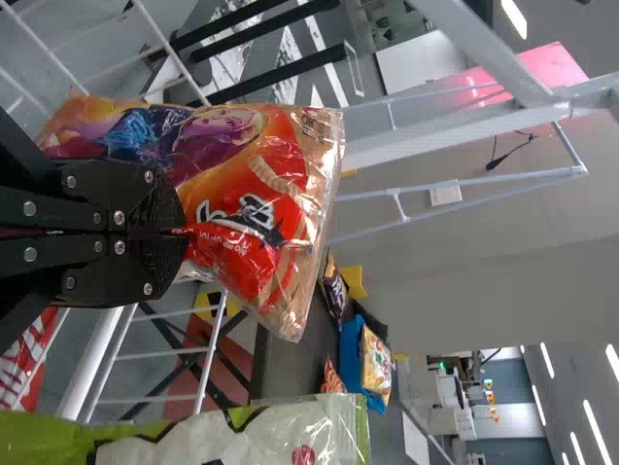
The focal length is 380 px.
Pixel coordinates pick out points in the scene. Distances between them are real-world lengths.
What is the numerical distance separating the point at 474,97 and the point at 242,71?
1.708m

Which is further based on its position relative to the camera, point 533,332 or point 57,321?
point 533,332

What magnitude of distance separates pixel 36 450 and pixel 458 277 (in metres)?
1.424

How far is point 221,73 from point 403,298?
1.810 meters

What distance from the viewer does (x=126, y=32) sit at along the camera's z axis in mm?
1719

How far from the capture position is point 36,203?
10.6 centimetres

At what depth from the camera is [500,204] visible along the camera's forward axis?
1373mm

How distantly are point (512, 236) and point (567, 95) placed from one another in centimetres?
122.2

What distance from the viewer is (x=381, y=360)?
121.1 centimetres

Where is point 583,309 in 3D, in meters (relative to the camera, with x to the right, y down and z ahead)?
(1.073, 0.304, 1.474)

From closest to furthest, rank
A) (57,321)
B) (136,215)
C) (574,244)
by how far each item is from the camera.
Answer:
(136,215) < (57,321) < (574,244)

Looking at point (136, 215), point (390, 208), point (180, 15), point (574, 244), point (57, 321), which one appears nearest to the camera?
point (136, 215)

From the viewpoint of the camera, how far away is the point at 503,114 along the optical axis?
238mm

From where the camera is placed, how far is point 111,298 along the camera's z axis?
0.454 ft

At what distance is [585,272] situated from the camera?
1320mm

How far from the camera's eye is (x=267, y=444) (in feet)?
0.459

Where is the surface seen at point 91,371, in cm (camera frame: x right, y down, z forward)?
(-14.2, 9.1, 25.1)

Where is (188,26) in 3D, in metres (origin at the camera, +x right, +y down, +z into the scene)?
(-0.695, -1.179, 2.175)

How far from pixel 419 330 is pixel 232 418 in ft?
5.464

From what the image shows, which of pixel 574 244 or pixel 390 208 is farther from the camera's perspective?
pixel 390 208

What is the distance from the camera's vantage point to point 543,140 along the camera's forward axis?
142.3cm

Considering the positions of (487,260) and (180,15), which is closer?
(487,260)

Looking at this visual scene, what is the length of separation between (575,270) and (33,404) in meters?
1.545
